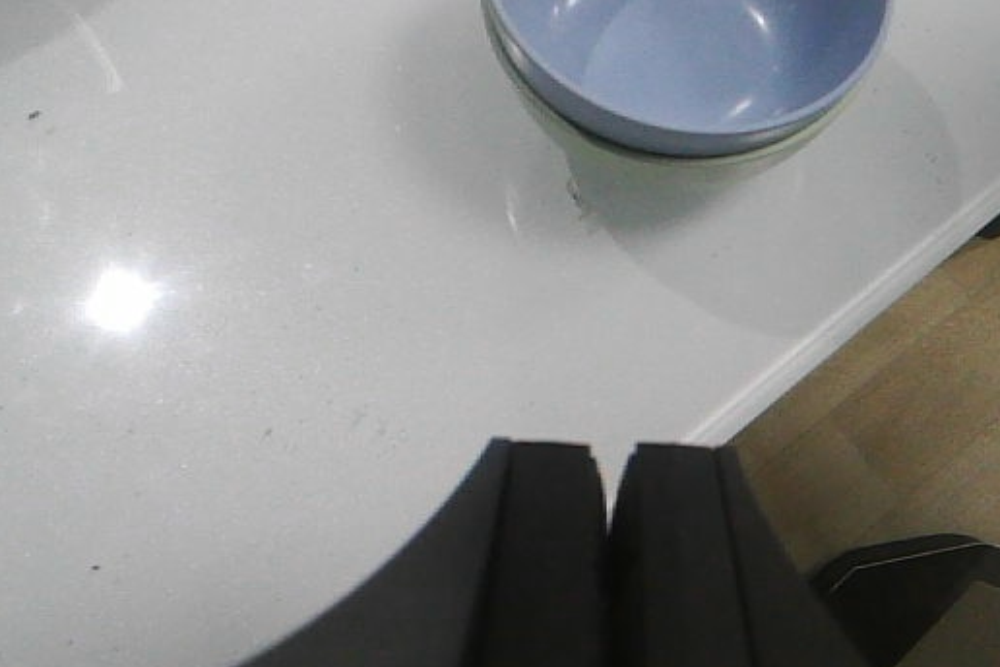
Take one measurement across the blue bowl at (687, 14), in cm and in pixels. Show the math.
Actual size ≈ 12.9 cm
Opposite edges: (489, 15), (886, 15)
Size in pixels = 886 - 489 = 397 px
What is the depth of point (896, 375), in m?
1.166
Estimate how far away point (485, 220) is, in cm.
34.5
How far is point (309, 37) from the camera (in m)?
0.371
